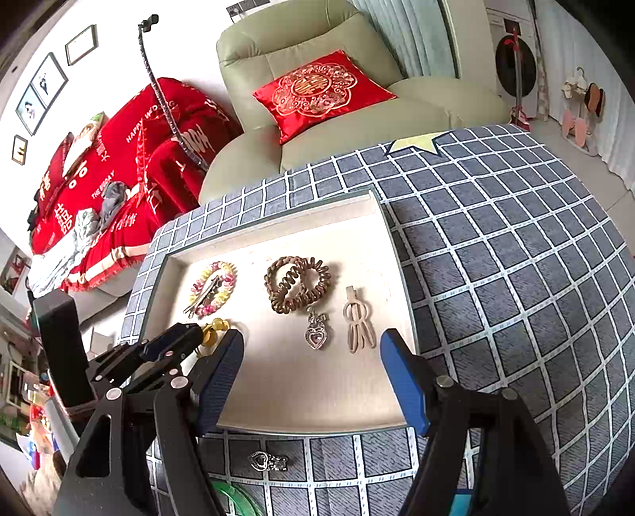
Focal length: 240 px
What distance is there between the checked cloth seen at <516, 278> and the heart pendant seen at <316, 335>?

Approximately 0.186 m.

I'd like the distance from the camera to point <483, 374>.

Roughly 0.135 m from the viewpoint.

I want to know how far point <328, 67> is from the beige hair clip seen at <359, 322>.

About 0.917 m.

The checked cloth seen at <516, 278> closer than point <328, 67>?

Yes.

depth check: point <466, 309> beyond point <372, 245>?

No.

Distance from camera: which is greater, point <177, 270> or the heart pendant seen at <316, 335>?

Point <177, 270> is further.

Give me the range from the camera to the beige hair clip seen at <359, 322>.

Approximately 0.192 m.

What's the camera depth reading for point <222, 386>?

That's 0.086 m.

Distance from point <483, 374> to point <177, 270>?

I'd say 0.376 m.

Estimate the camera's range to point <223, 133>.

I'd estimate 1.110 m.

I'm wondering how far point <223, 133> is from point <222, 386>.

About 1.366 m, straight-line.

